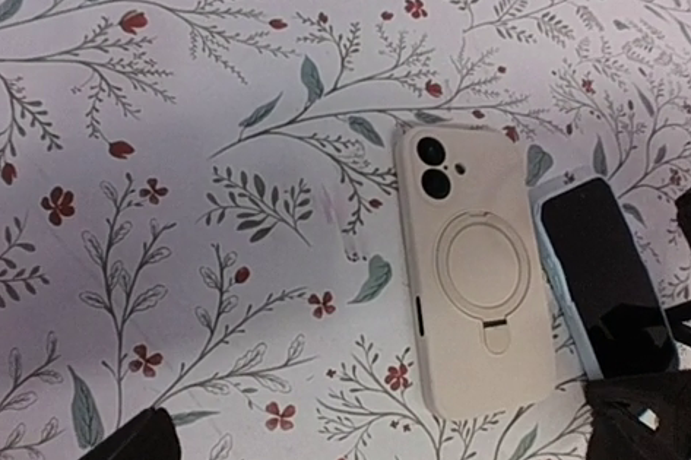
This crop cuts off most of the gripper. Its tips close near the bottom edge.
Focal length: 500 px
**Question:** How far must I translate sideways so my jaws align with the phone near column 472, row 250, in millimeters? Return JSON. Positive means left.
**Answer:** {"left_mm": -46}

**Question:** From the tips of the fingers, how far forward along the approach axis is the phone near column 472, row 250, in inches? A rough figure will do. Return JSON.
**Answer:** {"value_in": 6}

